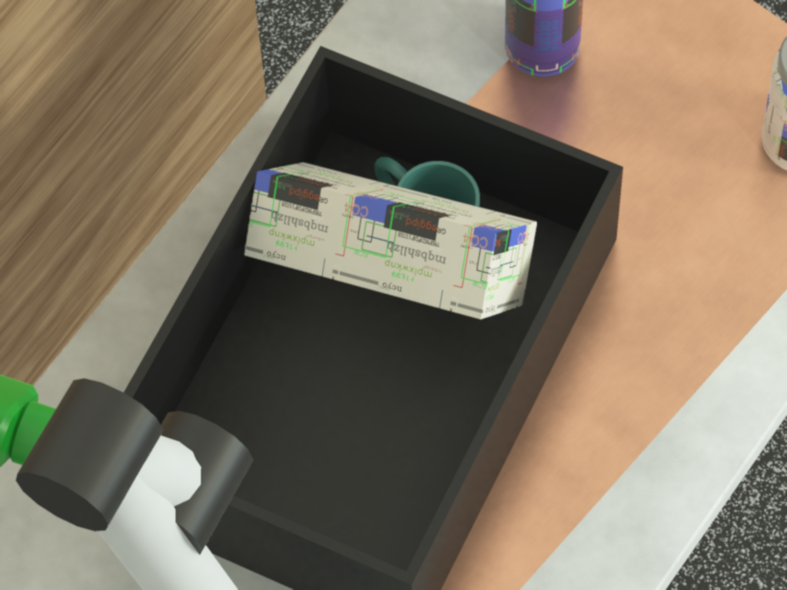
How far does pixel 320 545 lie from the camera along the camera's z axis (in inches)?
86.84

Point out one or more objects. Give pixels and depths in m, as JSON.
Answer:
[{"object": "box", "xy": [390, 239], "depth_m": 2.294}]

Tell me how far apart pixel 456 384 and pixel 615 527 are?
0.561ft

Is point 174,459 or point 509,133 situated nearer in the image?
point 174,459

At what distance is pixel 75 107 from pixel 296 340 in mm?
432

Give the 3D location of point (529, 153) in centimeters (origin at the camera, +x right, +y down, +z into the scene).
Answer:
(10.6, -11.1, 237.4)

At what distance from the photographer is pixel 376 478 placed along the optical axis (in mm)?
2356

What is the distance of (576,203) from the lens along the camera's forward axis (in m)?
2.41

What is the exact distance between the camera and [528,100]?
2.51 m

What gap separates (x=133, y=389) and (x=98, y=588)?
0.17 meters

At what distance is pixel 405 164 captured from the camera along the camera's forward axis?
8.139ft

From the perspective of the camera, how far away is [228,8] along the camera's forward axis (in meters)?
2.92

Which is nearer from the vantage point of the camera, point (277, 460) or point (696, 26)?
point (277, 460)

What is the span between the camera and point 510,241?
89.84 inches

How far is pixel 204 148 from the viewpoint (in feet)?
10.03

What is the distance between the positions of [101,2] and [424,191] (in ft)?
1.32

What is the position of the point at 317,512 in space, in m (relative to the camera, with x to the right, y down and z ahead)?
(-0.059, 0.167, 2.344)

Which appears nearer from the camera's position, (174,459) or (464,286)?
(174,459)
